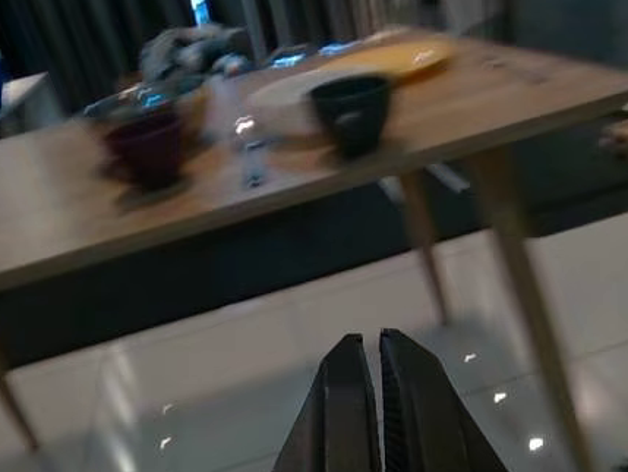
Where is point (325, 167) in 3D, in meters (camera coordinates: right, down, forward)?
(0.011, -0.065, 0.588)

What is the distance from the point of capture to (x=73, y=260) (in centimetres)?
55.6

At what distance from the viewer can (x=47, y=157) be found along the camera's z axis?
865 millimetres

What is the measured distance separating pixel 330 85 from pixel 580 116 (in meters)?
0.242

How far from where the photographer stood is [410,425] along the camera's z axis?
8.0cm

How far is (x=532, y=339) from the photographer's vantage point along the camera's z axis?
78.5 cm

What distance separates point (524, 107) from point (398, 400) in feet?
1.874

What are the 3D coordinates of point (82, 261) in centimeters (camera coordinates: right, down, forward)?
(-21.7, 2.4, 55.9)

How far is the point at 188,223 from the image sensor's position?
56.6cm

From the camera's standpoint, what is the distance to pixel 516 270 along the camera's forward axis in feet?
2.488

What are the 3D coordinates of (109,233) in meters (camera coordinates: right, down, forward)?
(-0.193, -0.002, 0.565)

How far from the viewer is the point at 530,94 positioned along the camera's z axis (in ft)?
2.080

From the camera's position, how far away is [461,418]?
84 millimetres

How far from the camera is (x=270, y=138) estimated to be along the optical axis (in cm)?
71.1
